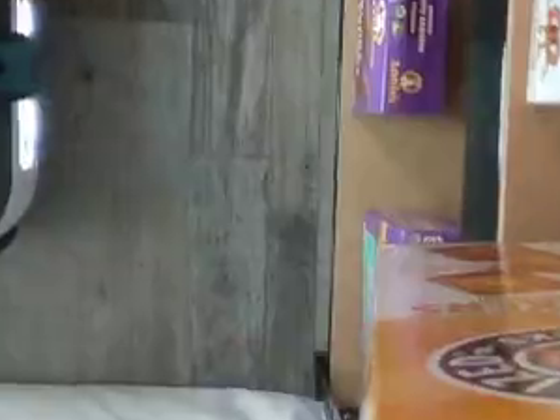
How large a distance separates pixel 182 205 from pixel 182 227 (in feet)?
0.069

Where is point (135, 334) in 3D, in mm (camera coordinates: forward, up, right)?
(1080, -115, -133)

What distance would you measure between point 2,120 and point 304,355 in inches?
17.61

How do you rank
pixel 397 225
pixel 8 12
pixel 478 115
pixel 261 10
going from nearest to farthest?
pixel 478 115, pixel 8 12, pixel 397 225, pixel 261 10

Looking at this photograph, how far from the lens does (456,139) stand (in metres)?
1.010

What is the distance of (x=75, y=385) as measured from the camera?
1.075m

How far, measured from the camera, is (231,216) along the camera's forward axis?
1.075 metres

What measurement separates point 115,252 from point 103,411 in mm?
144

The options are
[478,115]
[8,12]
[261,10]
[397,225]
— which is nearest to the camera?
[478,115]

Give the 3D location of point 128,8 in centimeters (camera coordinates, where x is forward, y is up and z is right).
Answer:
(105.6, 18.6, -14.0)

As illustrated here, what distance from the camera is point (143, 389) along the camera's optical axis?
1.060 m

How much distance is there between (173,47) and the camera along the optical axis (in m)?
1.060

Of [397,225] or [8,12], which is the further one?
[397,225]

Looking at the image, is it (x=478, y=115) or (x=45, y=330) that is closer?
(x=478, y=115)

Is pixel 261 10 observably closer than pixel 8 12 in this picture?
No

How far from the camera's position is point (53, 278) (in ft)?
3.521

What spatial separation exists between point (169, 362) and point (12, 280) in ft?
0.531

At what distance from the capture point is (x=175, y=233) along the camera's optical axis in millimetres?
1074

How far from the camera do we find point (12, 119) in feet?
2.427

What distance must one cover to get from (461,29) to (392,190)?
22.6 cm

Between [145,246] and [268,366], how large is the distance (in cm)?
16.2

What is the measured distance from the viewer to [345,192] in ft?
3.335

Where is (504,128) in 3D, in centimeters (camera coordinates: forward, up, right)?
(36.7, 2.7, 7.4)
